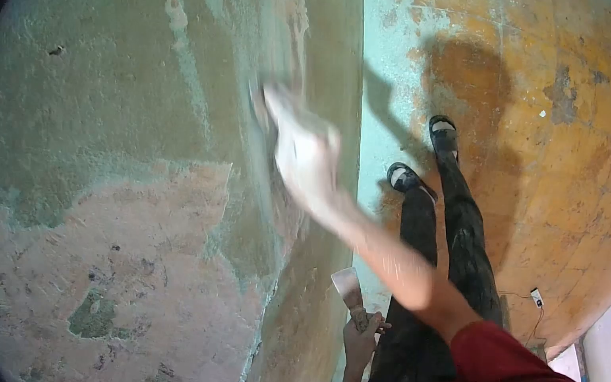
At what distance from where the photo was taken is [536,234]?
0.88 m

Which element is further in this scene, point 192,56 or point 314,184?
point 314,184

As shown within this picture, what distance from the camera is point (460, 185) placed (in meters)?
0.64

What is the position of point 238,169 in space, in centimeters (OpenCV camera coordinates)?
(-6.7, -2.1, 23.5)

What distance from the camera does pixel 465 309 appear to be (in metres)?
0.25

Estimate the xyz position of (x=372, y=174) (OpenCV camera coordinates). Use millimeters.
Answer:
(305, -74, 1078)

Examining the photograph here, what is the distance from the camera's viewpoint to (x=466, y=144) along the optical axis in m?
0.86

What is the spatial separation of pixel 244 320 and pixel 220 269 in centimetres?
9.8

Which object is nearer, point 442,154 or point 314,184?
point 314,184

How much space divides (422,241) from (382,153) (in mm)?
428

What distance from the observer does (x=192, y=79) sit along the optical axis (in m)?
0.15

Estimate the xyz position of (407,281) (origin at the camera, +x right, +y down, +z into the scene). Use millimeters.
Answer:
(131, 119, 283)

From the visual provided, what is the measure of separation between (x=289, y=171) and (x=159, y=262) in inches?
6.47

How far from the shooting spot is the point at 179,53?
0.13 meters

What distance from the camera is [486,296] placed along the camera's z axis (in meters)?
0.39

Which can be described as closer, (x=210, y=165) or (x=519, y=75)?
(x=210, y=165)

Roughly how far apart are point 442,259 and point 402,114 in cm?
58.9

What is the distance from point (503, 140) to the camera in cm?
77.6

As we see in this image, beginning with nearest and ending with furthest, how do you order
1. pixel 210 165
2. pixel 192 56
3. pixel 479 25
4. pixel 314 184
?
pixel 192 56 < pixel 210 165 < pixel 314 184 < pixel 479 25

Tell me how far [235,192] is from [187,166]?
0.236 feet

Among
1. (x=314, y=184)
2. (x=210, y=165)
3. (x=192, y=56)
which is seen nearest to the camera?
(x=192, y=56)

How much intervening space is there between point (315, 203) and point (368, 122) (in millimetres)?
814

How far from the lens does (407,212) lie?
0.89 m
